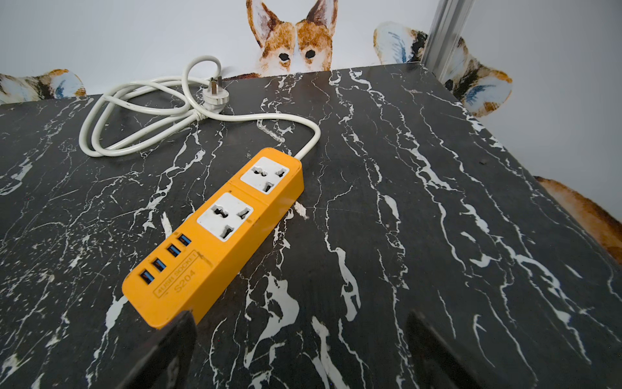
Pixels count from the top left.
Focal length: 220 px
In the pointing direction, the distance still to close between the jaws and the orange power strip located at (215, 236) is 7.0 cm.
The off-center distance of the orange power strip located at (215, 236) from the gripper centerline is 6.5 cm to the left.
